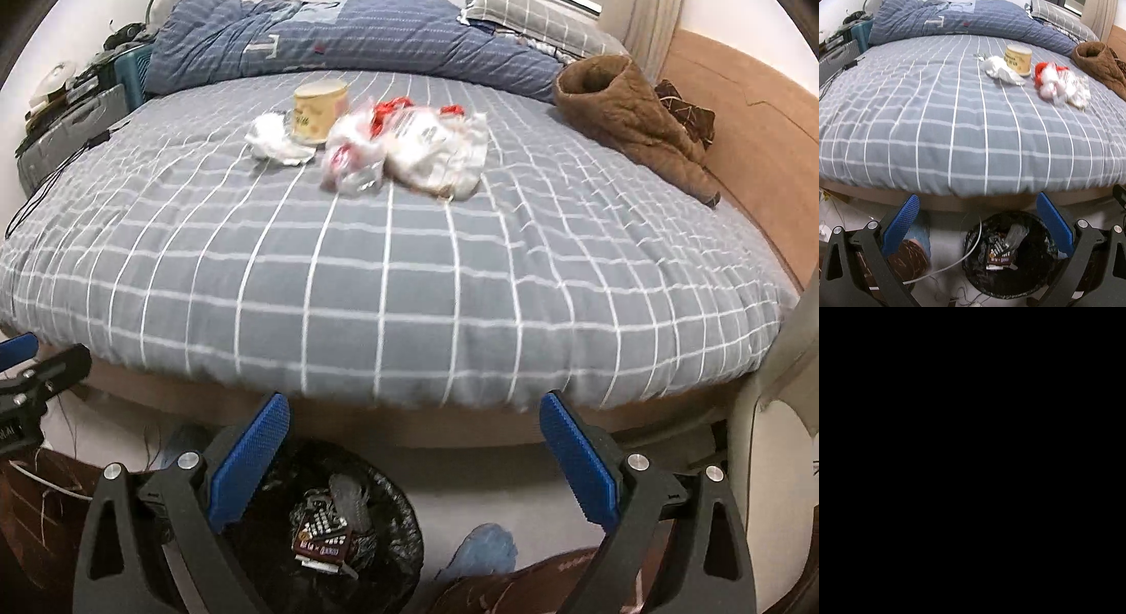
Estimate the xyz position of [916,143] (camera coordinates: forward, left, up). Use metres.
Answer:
(0.191, 0.077, 0.014)

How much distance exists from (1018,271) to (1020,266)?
0.95 inches

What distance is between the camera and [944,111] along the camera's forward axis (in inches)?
8.59

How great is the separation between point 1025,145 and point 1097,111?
1.030 ft

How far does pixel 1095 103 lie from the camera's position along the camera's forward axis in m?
0.321

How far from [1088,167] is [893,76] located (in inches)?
18.88

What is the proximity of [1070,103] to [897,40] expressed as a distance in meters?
1.058

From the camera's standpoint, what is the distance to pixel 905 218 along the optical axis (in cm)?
8.6

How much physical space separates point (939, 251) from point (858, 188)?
0.432 meters

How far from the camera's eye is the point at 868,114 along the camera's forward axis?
213mm

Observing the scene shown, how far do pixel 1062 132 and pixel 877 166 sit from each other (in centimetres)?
30.3

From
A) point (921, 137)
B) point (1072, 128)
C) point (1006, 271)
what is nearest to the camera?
point (921, 137)

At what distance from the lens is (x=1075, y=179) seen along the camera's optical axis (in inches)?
7.93

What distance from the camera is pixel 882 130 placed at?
197 millimetres

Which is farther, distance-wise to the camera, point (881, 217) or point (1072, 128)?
point (881, 217)

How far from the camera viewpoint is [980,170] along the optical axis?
0.192 metres

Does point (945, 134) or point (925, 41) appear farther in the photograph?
point (925, 41)

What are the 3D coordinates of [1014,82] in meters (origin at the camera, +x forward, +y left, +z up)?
(0.295, -0.095, 0.162)

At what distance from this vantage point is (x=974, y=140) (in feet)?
0.655

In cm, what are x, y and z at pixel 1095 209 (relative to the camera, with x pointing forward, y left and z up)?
(60.7, -75.4, -34.3)

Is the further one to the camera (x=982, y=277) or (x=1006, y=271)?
(x=1006, y=271)

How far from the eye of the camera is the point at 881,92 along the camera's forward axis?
250mm

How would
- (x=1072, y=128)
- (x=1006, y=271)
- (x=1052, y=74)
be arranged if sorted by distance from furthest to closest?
1. (x=1006, y=271)
2. (x=1052, y=74)
3. (x=1072, y=128)
